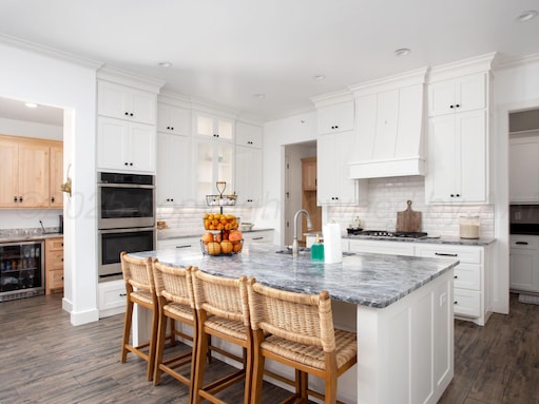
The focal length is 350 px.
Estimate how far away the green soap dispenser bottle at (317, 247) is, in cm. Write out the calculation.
Endpoints: (316, 234), (317, 261)
Real span: about 20.7 cm
Apparent span = sqrt((317 - 316)^2 + (261 - 234)^2) = 27 px
Distance = focal length * real span / apparent span = 350 * 20.7 / 27 = 268.3 cm
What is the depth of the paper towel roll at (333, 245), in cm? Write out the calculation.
Endpoints: (331, 222), (334, 263)
Real span: about 29.0 cm
Apparent span = sqrt((334 - 331)^2 + (263 - 222)^2) = 41 px
Distance = focal length * real span / apparent span = 350 * 29.0 / 41 = 247.6 cm
